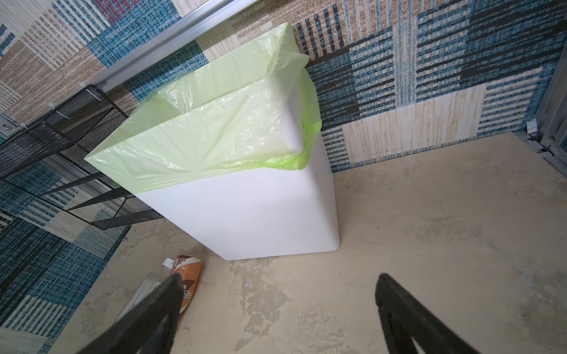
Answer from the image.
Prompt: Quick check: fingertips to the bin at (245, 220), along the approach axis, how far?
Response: around 196 millimetres

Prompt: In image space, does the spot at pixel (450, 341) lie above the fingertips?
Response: no

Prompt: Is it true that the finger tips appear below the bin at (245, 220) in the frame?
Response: yes

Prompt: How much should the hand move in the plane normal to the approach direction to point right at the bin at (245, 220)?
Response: 53 millimetres left and 120 millimetres down

